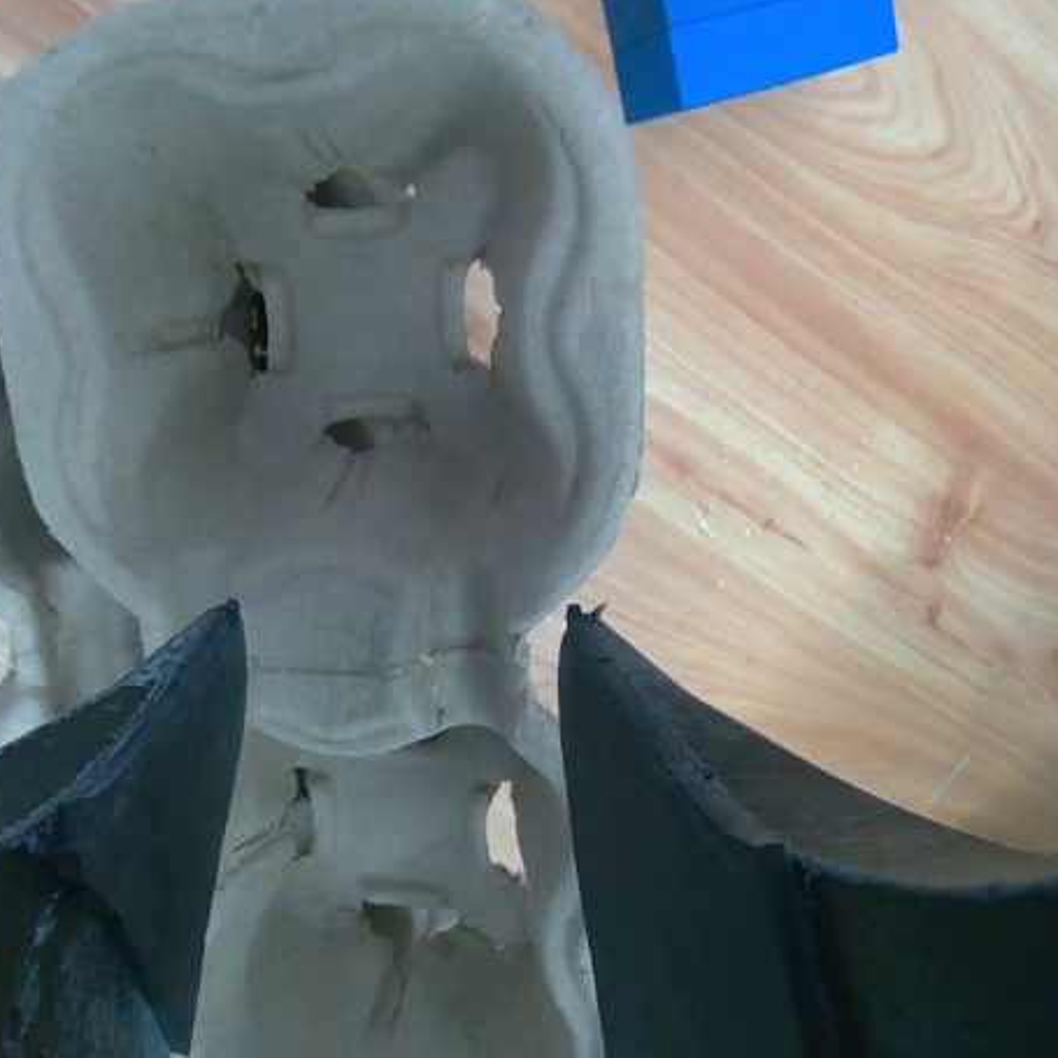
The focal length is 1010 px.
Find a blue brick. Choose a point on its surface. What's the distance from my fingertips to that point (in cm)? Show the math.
Where the fingertips would meet: pixel (401, 627), depth ≈ 14.9 cm
Blue brick: pixel (731, 56), depth ≈ 24.8 cm
Ahead = object depth - fingertip depth = 24.8 - 14.9 = 9.9 cm
Right of the fingertips ≈ 8.1 cm
Down from the fingertips ≈ -13.0 cm
Total distance = sqrt(ahead^2 + right^2 + down^2) = sqrt(9.9^2 + 8.1^2 + (-13.0)^2) = 18.2 cm
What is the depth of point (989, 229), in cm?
31.4
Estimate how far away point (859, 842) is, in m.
0.069
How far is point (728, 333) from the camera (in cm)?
30.0
